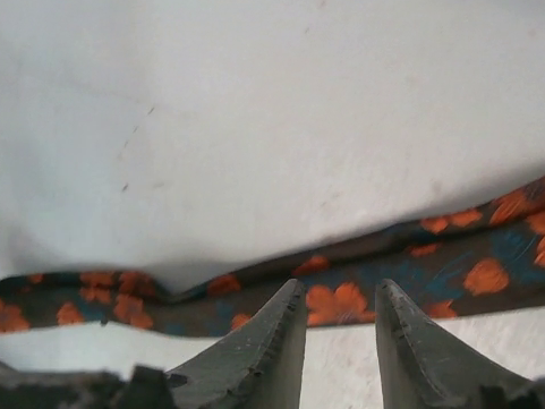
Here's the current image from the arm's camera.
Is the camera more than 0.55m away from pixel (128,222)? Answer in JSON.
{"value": false}
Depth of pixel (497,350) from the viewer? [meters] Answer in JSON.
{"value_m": 0.244}
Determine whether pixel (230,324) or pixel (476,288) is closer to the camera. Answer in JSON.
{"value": "pixel (476,288)"}
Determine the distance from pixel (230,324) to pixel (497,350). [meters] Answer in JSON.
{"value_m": 0.160}
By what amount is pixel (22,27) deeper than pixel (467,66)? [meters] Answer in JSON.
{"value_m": 0.136}
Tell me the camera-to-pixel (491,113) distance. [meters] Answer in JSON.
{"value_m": 0.213}
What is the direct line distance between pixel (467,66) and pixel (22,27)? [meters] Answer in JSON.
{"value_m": 0.288}
